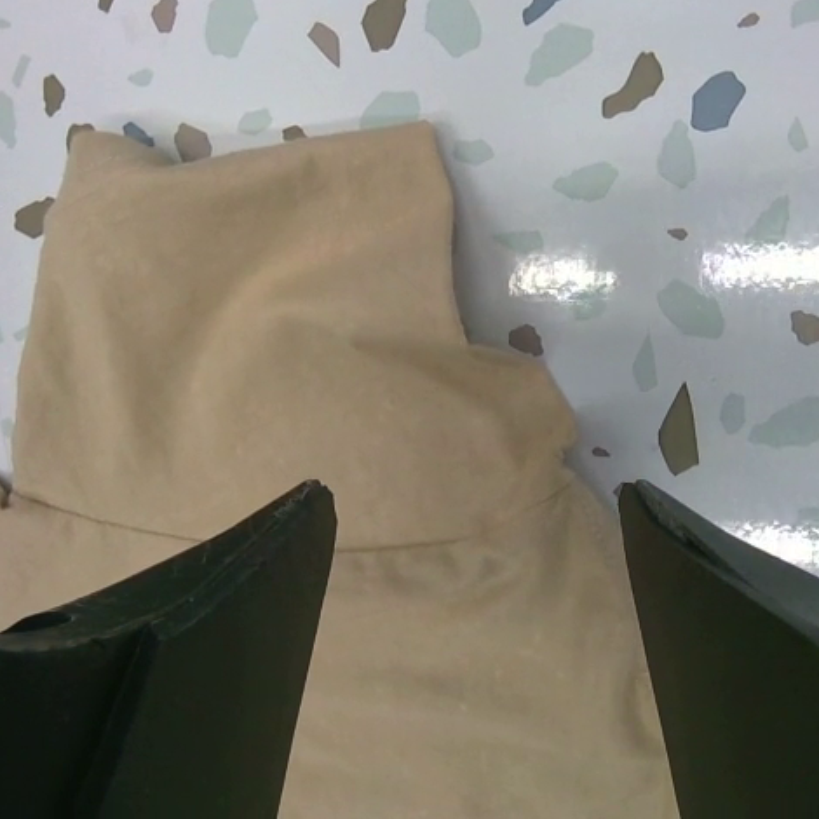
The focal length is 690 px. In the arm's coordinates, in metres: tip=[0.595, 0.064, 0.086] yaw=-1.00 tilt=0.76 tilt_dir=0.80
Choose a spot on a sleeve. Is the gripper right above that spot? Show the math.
Sleeve: pixel (260, 331)
Going straight down, the gripper lands at: (521, 440)
Error right in the picture ≈ -0.085 m
Error up in the picture ≈ 0.032 m
Picture right, in the arm's axes = (cos(yaw), sin(yaw)) = (cos(-1.00), sin(-1.00)) = (0.540, -0.841)
Picture up, in the arm's axes = (-sin(yaw), cos(yaw)) = (0.841, 0.540)
Move = error right × picture right + error up × picture up = -0.085 × (0.540, -0.841) + 0.032 × (0.841, 0.540) = (-0.019, 0.089) m
Target = tip + move = (0.595, 0.064) + (-0.019, 0.089) = (0.576, 0.153) m
Distance to move = √((-0.019)² + 0.089²) = 0.091 m
Lined up (within 0.02 m)? 0.091 ≥ 0.02, so no
